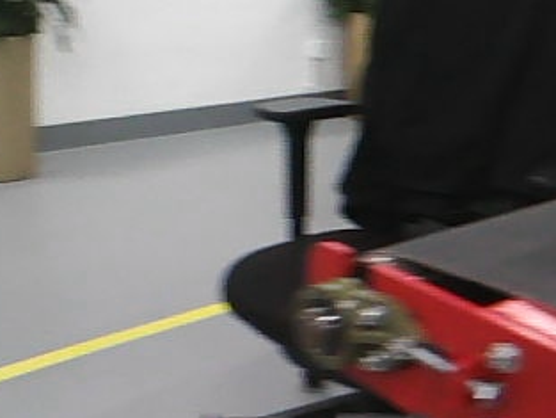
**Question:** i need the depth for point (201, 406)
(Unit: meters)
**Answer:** Estimated at 1.951 meters.

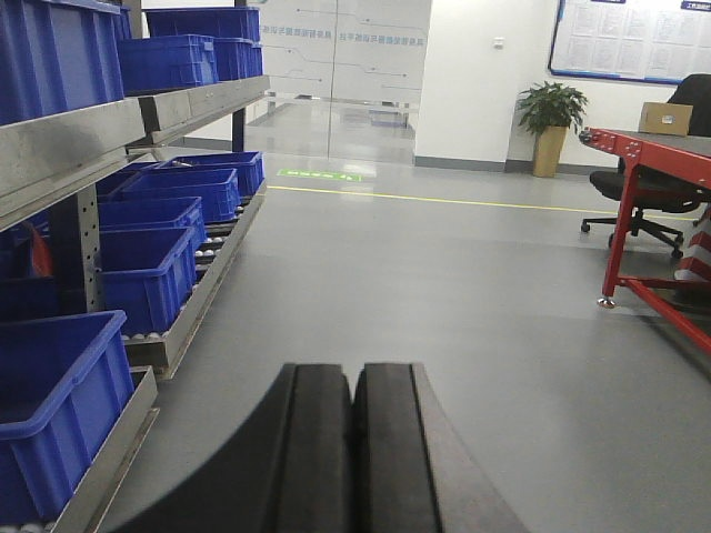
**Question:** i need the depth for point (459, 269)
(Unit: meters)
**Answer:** Estimated at 2.951 meters.

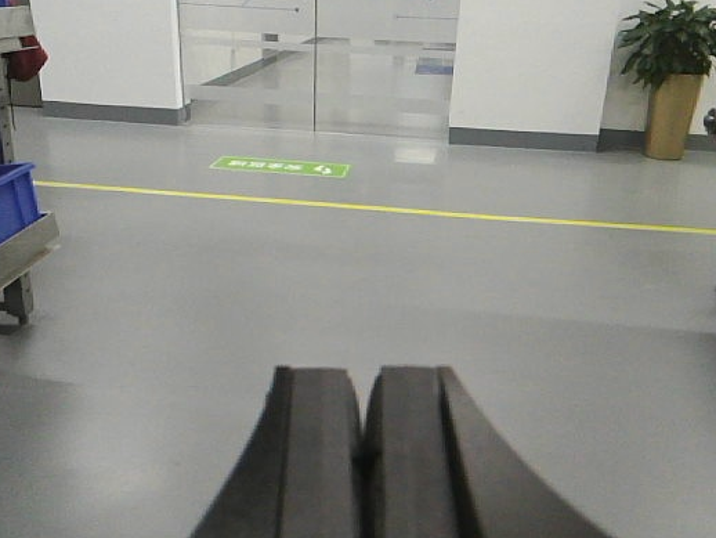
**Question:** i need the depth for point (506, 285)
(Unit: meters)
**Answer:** Estimated at 2.432 meters.

